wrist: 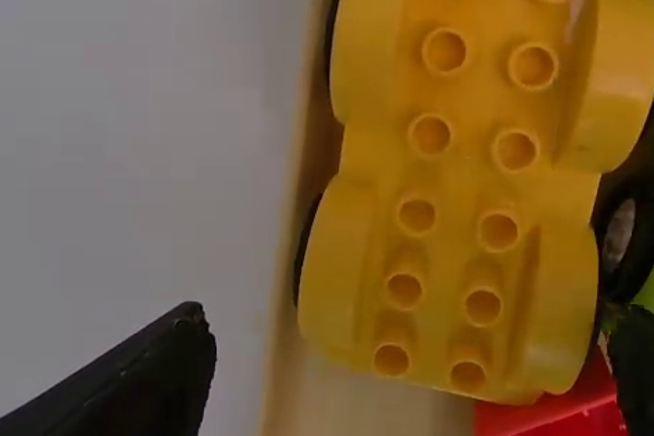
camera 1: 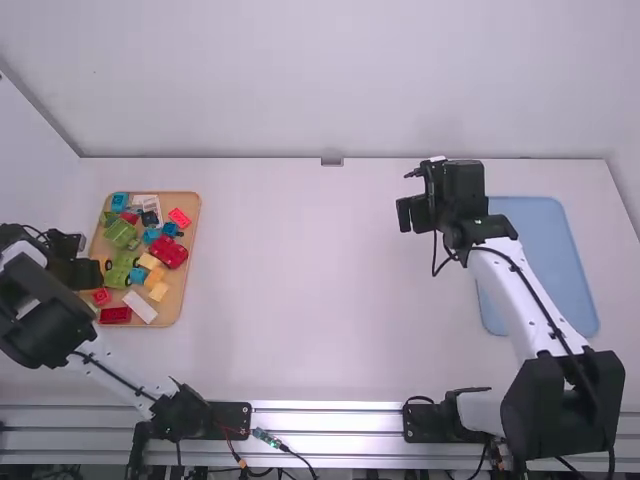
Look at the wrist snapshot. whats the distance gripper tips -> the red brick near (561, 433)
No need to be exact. 2 inches
